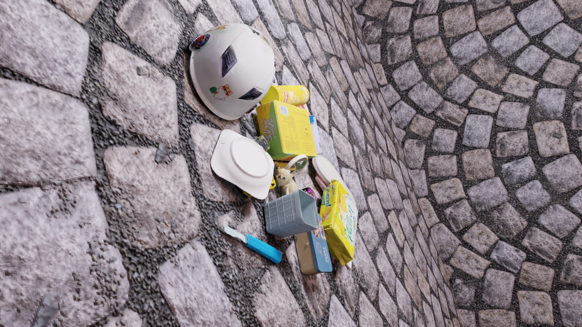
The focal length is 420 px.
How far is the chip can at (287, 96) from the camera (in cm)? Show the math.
Edge pixels: (262, 98), (309, 97)
Physical size across the view ≈ 14.7 cm
Apparent size = √((309 − 262)² + (98 − 97)²) = 47 px
Distance from the camera = focal length × physical size / apparent size = 420 × 14.7 / 47 = 131.4 cm
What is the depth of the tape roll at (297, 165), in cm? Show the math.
Edge pixels: (290, 171), (306, 155)
Physical size across the view ≈ 6.4 cm
Apparent size = √((306 − 290)² + (171 − 155)²) = 23 px
Distance from the camera = focal length × physical size / apparent size = 420 × 6.4 / 23 = 116.9 cm
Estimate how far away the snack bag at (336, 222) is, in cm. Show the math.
Edge pixels: (330, 183), (349, 262)
Physical size across the view ≈ 25.9 cm
Apparent size = √((349 − 330)² + (262 − 183)²) = 81 px
Distance from the camera = focal length × physical size / apparent size = 420 × 25.9 / 81 = 134.3 cm
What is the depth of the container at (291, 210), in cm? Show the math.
Edge pixels: (264, 213), (318, 213)
Physical size across the view ≈ 13.5 cm
Apparent size = 318 − 264 = 54 px
Distance from the camera = focal length × physical size / apparent size = 420 × 13.5 / 54 = 105.0 cm
